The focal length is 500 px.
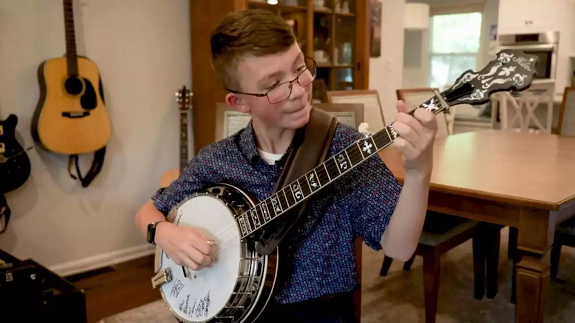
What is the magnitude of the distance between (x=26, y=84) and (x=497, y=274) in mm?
2372

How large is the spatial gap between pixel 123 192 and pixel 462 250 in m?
1.99

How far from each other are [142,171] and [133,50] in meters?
0.67

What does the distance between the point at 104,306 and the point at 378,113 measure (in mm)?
1632

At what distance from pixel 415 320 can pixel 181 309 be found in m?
1.24

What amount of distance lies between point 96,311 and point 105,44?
4.31 ft

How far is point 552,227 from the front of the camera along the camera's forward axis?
4.69 feet

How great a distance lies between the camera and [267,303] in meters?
1.05

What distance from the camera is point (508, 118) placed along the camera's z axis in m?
5.22

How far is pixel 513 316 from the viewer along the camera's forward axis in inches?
83.3

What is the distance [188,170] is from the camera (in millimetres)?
1245

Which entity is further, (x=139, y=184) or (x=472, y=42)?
(x=472, y=42)

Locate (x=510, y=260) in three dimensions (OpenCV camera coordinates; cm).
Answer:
(124, 55, 276)

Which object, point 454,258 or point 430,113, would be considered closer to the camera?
point 430,113

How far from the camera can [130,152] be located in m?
2.74

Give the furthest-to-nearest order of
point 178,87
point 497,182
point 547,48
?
point 547,48 > point 178,87 > point 497,182

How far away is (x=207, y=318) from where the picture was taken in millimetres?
1104

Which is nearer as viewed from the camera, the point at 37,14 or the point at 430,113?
the point at 430,113

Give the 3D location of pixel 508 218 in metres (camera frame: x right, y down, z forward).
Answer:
(0.66, 0.17, 1.48)

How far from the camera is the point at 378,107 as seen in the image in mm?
2639

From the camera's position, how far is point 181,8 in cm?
284

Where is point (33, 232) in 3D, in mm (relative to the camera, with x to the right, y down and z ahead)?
(-1244, 347, 2424)

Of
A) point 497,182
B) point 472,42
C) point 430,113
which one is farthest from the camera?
point 472,42
